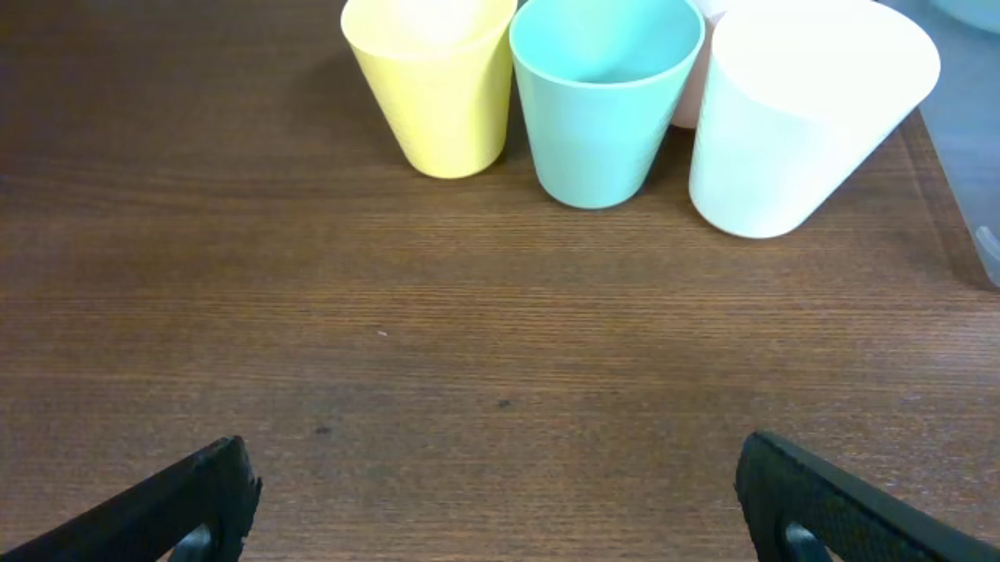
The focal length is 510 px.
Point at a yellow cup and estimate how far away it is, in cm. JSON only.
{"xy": [433, 78], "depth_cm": 21.4}
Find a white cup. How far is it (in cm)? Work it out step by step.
Pixel: (805, 108)
Edge pixels: (717, 30), (857, 166)
Apparent size = sqrt((857 - 717)^2 + (166 - 30)^2) = 195 px
Real size ≈ 7.5 cm
Distance from the camera = focal length * real size / apparent size = 510 * 7.5 / 195 = 19.6 cm
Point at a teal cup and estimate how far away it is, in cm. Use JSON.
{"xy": [607, 94], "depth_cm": 18.6}
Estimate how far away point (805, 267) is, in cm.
23.5
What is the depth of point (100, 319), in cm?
25.1
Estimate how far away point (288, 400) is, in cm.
22.1
